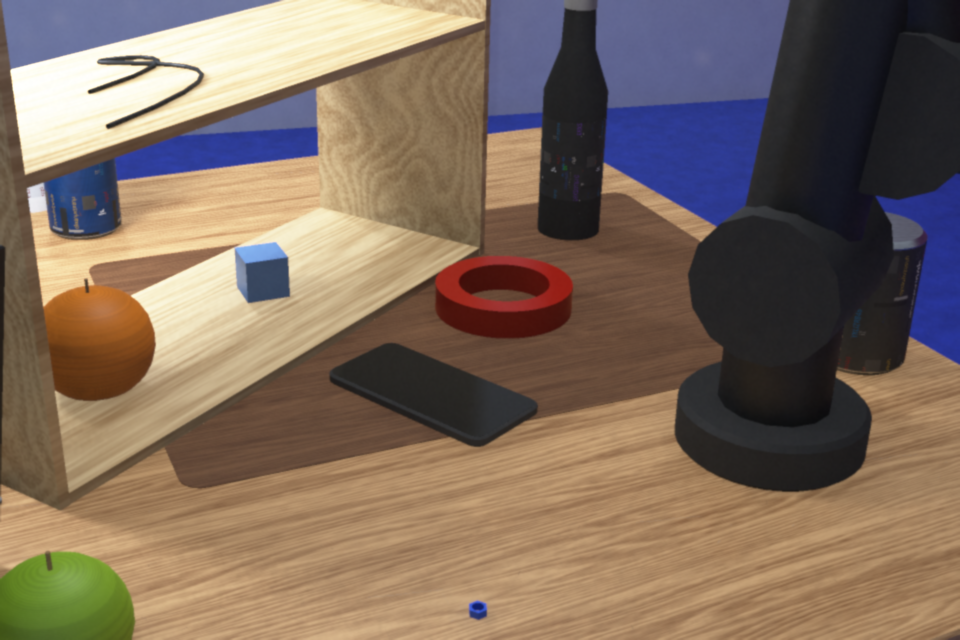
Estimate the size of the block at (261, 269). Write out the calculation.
Physical span ≈ 4.8 cm
Opposite edges: (258, 244), (266, 300)
Span in pixels = √((266 − 258)² + (300 − 244)²) = 57 px
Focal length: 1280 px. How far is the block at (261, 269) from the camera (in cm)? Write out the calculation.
Distance from the camera = focal length × physical span ÷ span in pixels = 1280 × 4.8 ÷ 57 = 107.8 cm
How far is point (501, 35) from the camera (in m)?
4.379
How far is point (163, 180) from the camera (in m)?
1.344
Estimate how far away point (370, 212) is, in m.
1.226
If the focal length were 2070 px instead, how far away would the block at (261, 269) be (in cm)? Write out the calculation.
Distance from the camera = focal length × physical span ÷ span in pixels = 2070 × 4.8 ÷ 57 = 174.3 cm
